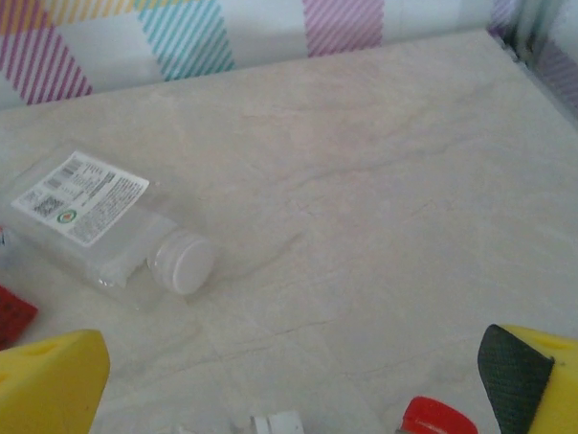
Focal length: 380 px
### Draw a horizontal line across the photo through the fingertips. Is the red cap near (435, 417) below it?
Yes.

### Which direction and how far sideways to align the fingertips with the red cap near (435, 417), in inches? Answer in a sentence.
The lateral move that lines the hand up with the red cap near (435, 417) is 2.4in right.

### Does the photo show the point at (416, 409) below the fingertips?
Yes.

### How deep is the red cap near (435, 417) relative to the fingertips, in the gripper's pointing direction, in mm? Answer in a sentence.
Ignoring sideways offset, the red cap near (435, 417) is ahead of the fingertips along the tool axis by 35mm.

